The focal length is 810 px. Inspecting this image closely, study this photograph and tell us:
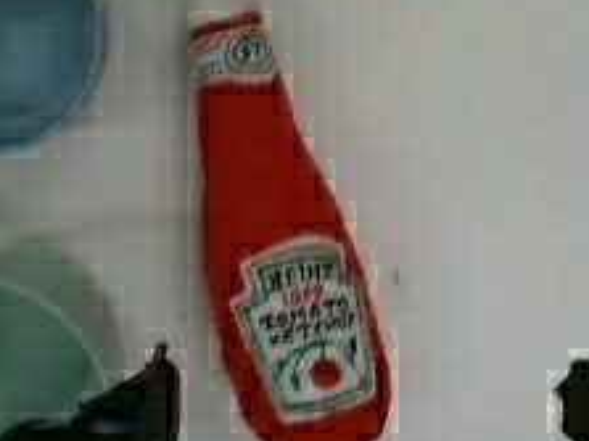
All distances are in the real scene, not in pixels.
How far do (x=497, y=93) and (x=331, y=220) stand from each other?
10.9cm

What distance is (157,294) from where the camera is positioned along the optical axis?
14.64 inches

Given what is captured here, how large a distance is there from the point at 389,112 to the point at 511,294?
10.1 centimetres

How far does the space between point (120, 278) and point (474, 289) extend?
164 millimetres

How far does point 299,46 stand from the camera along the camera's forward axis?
388 mm

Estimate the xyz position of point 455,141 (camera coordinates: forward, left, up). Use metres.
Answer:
(0.393, -0.075, 0.037)

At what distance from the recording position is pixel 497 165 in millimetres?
394

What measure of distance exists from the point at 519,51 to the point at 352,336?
163 mm

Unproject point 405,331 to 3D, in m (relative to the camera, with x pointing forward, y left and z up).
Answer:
(0.381, -0.051, -0.051)

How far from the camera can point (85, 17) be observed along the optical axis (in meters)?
0.364

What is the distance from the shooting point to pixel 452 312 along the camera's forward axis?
384 millimetres

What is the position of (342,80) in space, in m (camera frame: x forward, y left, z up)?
(0.389, -0.022, 0.066)

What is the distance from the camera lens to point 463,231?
388mm

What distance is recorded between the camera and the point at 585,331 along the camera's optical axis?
0.390 meters

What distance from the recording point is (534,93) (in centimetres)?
39.9

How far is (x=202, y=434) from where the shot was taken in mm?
366

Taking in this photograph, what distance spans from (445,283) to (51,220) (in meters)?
0.185

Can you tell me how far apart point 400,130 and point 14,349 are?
0.676 feet
